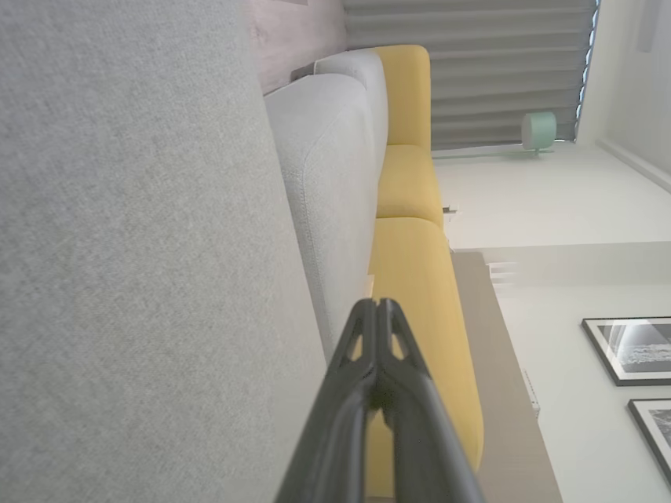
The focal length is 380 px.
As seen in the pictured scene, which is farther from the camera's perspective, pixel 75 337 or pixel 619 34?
pixel 619 34

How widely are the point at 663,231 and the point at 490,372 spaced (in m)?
1.567

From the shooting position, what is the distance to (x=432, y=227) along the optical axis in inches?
67.76

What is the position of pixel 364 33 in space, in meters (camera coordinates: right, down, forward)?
(0.257, -1.889, 3.411)

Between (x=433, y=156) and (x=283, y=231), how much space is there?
3437 mm

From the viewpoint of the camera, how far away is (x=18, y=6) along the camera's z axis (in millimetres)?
141

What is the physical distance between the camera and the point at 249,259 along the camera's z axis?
11.82 inches

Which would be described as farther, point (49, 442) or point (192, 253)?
point (192, 253)

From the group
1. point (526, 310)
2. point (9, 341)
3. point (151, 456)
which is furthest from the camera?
point (526, 310)

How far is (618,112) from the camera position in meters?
3.242

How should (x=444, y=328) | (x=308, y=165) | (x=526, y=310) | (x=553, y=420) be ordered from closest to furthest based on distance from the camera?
1. (x=308, y=165)
2. (x=444, y=328)
3. (x=553, y=420)
4. (x=526, y=310)

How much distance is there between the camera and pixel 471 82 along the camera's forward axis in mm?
3466

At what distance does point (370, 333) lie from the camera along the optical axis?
0.293ft

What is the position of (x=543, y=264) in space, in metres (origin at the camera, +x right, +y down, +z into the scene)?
(1.169, 0.072, 2.052)

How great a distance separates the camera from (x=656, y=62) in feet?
9.018

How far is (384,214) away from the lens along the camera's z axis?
186.8 centimetres

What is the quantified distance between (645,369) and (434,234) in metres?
1.111

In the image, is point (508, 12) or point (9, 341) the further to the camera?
point (508, 12)

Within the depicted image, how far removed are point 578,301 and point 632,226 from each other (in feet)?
1.949

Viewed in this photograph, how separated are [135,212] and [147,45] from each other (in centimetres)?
8.7

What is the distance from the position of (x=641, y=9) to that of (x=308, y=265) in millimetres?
3954

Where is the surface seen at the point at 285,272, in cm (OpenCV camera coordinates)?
(-4.9, 2.1, 38.4)

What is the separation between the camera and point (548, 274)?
2.073 metres
